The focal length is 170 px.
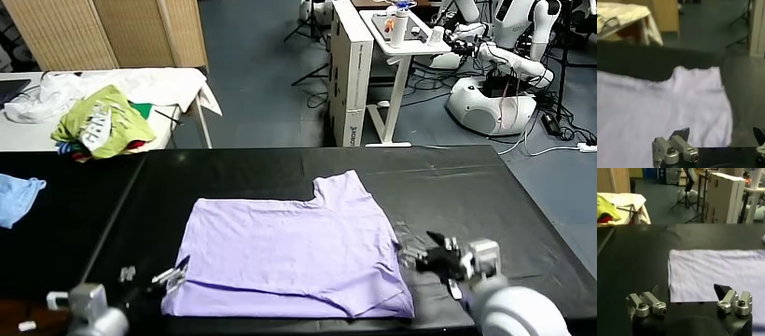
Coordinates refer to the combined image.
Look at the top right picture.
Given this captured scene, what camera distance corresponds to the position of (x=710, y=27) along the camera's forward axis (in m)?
3.190

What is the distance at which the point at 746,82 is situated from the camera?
47.4 centimetres

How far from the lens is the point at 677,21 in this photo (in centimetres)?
274.2

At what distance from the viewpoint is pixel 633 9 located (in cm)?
121.0

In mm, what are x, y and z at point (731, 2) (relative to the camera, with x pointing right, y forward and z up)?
(1415, 4662, 2273)

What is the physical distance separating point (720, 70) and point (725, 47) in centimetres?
207.8

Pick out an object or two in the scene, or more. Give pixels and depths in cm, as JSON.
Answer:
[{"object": "shirt", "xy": [624, 111], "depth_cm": 43.2}]

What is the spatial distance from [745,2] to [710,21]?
1.930m

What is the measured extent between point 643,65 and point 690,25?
2.970 metres

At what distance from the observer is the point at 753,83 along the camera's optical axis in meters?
0.466

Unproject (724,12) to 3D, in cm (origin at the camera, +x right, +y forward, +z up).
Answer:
(101.6, 392.6, 166.9)

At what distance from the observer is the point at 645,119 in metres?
0.403

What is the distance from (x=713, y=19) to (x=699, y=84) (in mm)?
3397

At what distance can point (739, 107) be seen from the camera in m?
0.400

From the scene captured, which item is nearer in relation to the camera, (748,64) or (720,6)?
(748,64)

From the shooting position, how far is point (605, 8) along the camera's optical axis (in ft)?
4.087

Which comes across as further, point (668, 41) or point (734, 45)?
point (668, 41)

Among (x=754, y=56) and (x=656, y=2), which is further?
(x=656, y=2)
